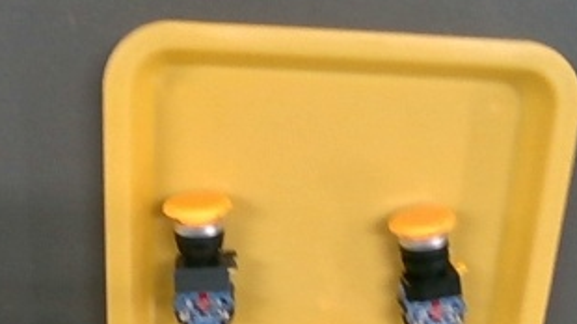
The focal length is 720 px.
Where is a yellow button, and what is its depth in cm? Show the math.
Position in the image: (192, 207)
Opposite edges: (164, 209), (229, 209)
Size in pixels = 229 − 164 = 65 px
Physical size ≈ 3.8 cm
Depth = focal length × physical size ÷ size in pixels = 720 × 3.8 ÷ 65 = 42.1 cm
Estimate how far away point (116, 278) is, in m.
0.428
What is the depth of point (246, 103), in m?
0.424
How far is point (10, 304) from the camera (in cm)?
46.2
